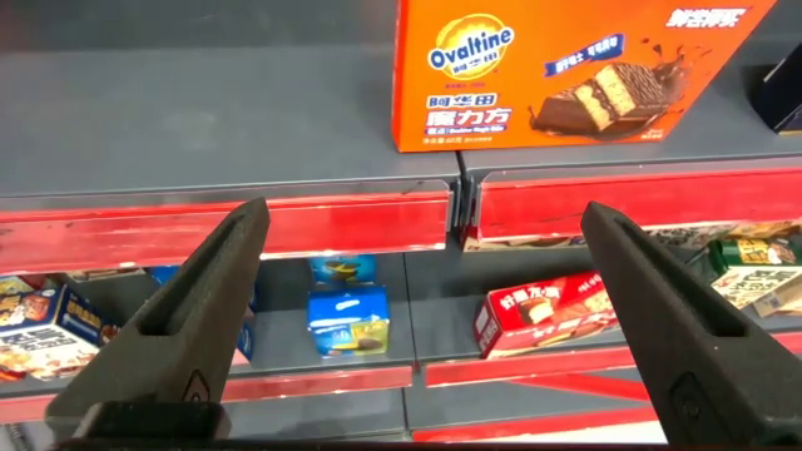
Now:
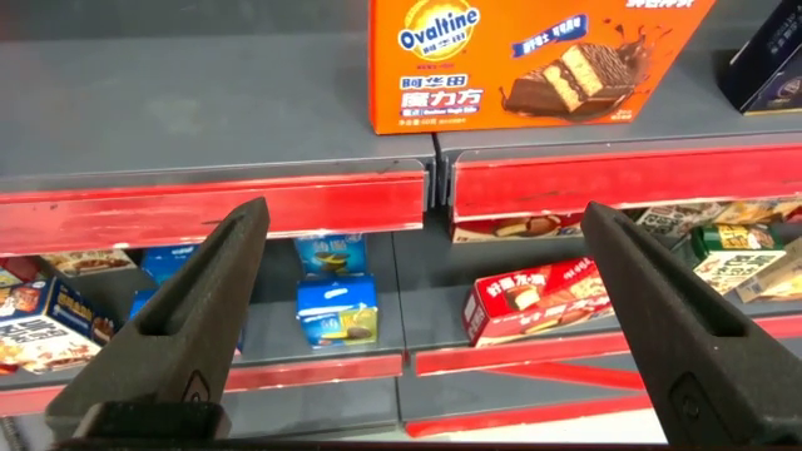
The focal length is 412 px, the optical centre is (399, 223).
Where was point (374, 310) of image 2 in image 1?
[386, 322]
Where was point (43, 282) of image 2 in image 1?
[53, 290]
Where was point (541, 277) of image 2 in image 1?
[556, 290]
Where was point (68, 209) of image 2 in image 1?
[84, 228]
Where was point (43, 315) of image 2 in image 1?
[52, 323]
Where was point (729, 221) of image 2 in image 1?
[746, 233]
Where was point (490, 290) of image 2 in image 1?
[503, 302]
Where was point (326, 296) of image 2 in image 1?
[338, 307]
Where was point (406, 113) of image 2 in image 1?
[431, 131]
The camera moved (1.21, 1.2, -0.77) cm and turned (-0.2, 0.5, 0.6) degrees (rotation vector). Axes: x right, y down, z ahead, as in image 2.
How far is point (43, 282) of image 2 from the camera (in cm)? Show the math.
In image 1: (53, 290)
Lens distortion: small
Without the rotation = (53, 290) rotated by (0.2, -0.5, -0.6) degrees = (48, 293)
Parallax in y = 293 - 282 = 11 px
Pixels from centre = 293 - 223 = 70 px
Depth = (focal length * move down - pixels from centre * move ahead) / parallax = (412 * 1.2 - 70 * (-0.77)) / 11 = (494.4 - (-53.9)) / 11 = 548.3 / 11 = 49.8 cm
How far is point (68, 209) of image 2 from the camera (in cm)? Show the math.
In image 1: (84, 228)
Lens distortion: small
Without the rotation = (84, 228) rotated by (0.2, -0.5, -0.6) degrees = (78, 230)
Parallax in y = 230 - 209 = 21 px
Pixels from centre = 230 - 223 = 7 px
Depth = (focal length * move down - pixels from centre * move ahead) / parallax = (412 * 1.2 - 7 * (-0.77)) / 21 = (494.4 - (-5.39)) / 21 = 499.79 / 21 = 23.8 cm
